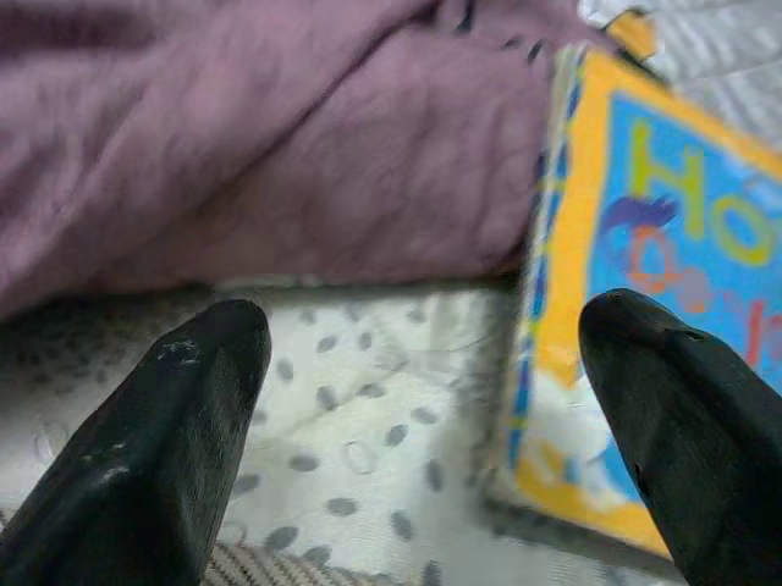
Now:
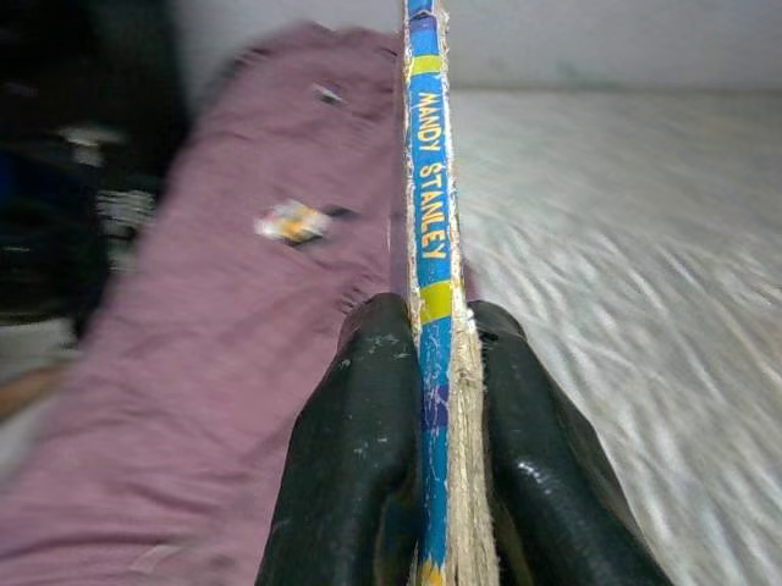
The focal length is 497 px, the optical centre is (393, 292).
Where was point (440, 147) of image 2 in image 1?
moved
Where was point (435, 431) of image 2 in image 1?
moved
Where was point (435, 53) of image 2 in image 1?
out of view
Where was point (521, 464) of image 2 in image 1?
on the gripper
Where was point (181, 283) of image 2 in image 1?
out of view
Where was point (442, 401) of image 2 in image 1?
moved
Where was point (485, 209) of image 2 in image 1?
out of view
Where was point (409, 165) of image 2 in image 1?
moved
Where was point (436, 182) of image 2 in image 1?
moved
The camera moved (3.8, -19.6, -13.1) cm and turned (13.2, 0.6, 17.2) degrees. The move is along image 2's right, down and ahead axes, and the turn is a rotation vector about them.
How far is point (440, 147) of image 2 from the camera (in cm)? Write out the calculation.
Match in image 1: it moved, so can't triangulate
Estimated depth ≈ 10.2 cm
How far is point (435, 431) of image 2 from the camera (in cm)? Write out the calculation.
Match in image 1: it moved, so can't triangulate
Estimated depth ≈ 6.6 cm
